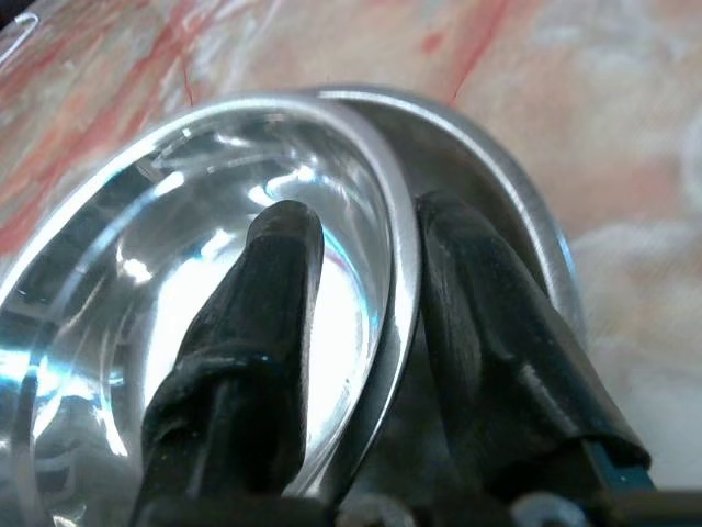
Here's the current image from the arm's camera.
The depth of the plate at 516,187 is 4.7 inches.
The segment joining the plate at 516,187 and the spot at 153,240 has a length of 5.1 inches.
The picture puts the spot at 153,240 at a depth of 6.5 inches.
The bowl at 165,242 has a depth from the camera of 6.5 inches.
